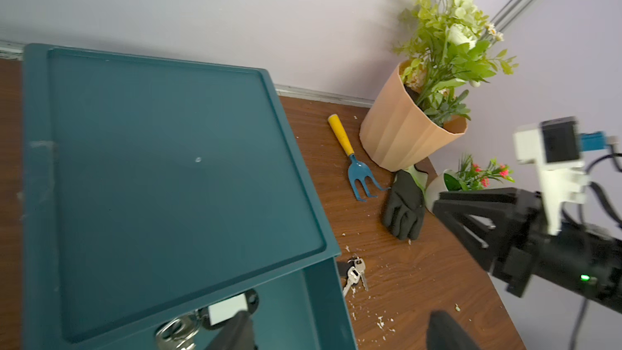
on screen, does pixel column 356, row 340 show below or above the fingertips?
Below
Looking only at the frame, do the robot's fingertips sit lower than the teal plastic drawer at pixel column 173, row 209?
Yes
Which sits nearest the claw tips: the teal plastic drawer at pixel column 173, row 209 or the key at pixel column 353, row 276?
The teal plastic drawer
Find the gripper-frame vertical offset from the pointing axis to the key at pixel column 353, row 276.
306 mm down
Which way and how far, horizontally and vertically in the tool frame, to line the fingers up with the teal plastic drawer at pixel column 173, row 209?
115 mm to the left / 30 mm down
